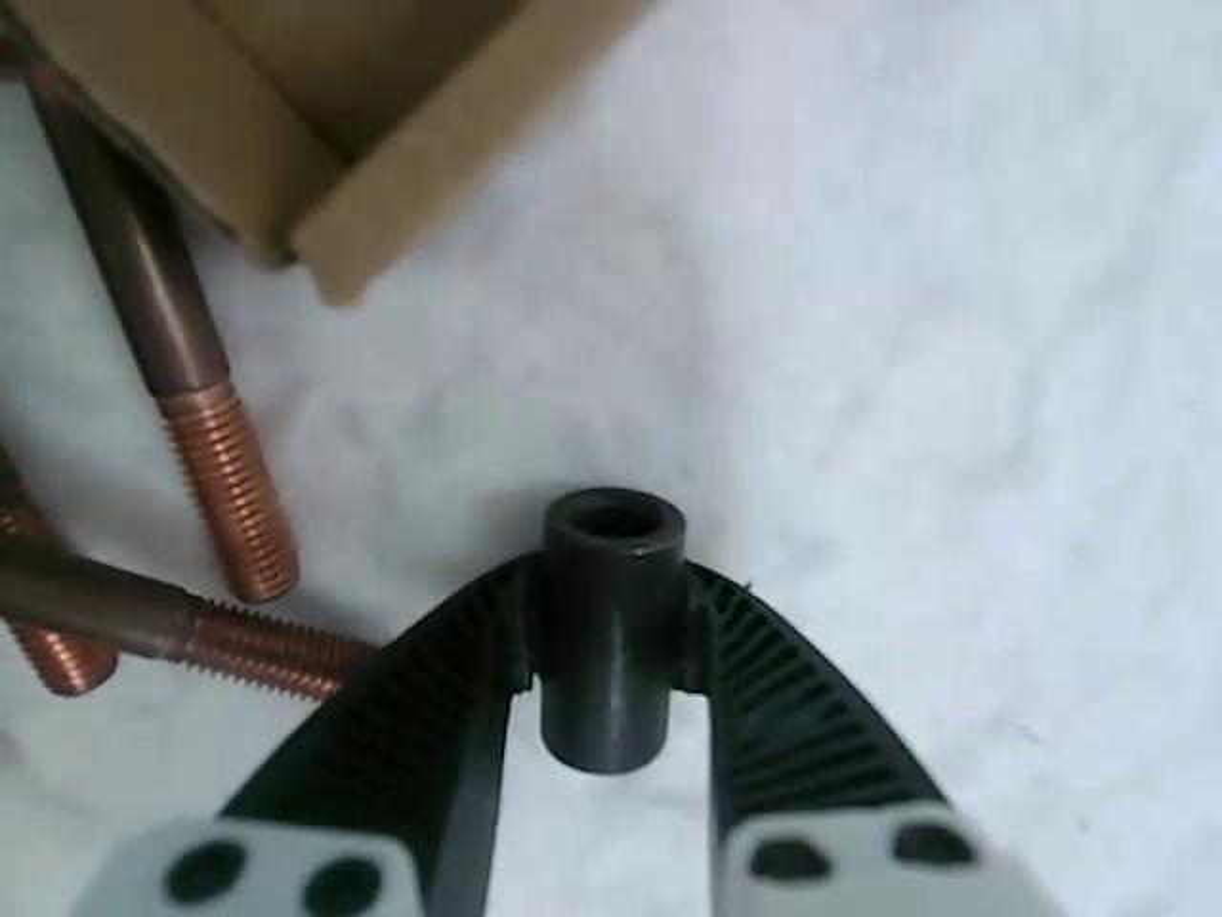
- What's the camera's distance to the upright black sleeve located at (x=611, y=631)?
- about 4.4 inches
